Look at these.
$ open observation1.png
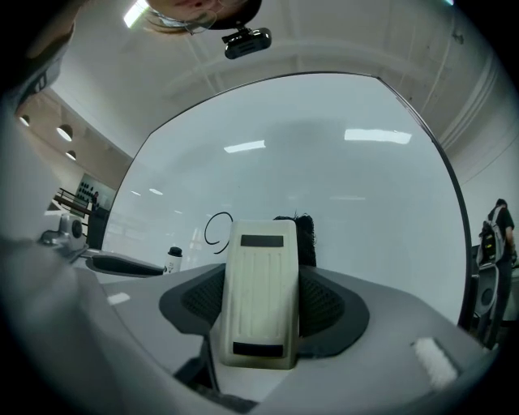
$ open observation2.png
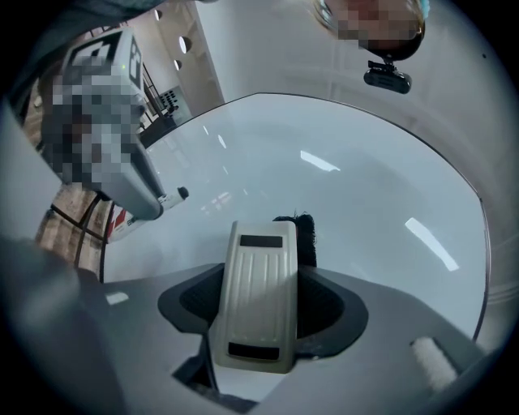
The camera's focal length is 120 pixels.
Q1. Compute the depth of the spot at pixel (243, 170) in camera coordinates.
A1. 20.5cm.

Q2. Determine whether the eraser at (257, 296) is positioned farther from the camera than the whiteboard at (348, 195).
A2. No.

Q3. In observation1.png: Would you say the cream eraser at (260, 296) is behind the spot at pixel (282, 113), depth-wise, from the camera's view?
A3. No.

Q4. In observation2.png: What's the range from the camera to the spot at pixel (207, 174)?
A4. 22.0cm.

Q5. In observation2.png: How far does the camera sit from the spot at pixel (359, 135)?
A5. 21.8cm.

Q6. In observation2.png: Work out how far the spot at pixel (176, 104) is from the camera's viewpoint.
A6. 288.8cm.

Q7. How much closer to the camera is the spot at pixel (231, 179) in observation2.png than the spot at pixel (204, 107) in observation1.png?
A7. 19.0cm.

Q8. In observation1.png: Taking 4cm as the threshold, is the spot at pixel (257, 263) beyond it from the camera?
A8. Yes.

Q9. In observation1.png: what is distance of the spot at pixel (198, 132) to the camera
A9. 30.7cm.

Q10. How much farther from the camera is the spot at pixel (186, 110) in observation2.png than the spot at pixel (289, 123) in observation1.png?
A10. 278.3cm.

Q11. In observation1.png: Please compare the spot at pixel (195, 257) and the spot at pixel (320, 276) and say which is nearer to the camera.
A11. The spot at pixel (320, 276).

